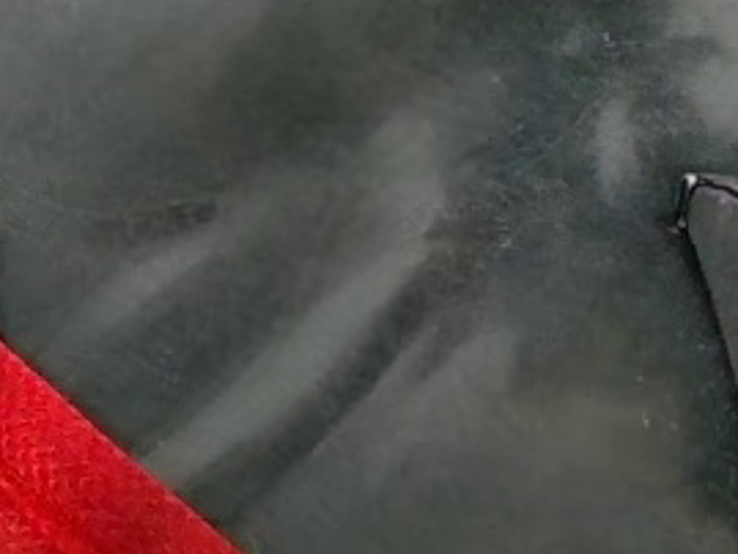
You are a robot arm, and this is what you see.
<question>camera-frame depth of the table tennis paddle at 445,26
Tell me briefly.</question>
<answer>Looks like 118 mm.</answer>
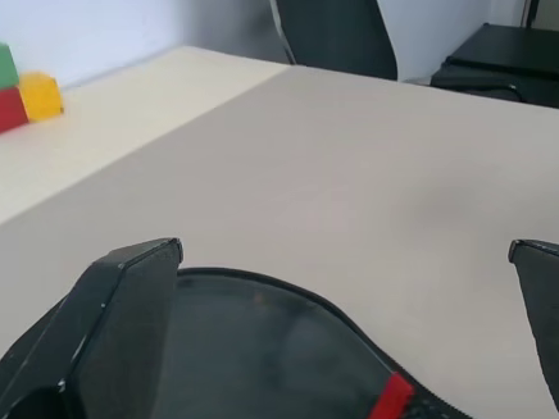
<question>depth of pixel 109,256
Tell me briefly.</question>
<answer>Looks like 85 mm.</answer>
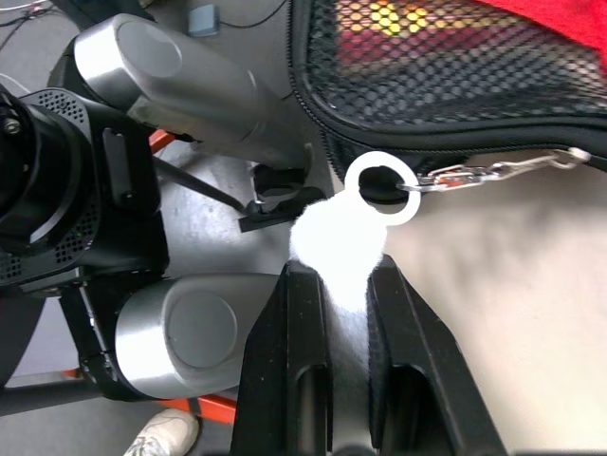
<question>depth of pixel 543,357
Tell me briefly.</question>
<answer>Looks like 158 mm.</answer>
